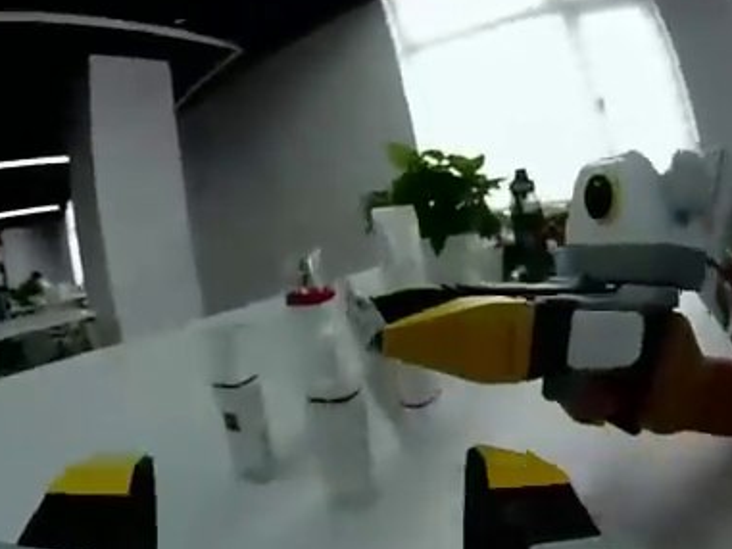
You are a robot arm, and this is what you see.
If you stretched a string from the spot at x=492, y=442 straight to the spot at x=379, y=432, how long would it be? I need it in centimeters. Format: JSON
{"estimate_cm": 10.3}
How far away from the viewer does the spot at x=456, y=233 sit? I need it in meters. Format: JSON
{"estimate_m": 0.909}
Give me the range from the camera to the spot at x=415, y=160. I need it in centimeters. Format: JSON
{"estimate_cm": 99.1}
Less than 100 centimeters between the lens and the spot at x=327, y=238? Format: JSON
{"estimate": false}
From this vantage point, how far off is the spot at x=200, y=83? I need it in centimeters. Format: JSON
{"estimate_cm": 312.0}
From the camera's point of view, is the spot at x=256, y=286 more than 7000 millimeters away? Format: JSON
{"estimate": false}
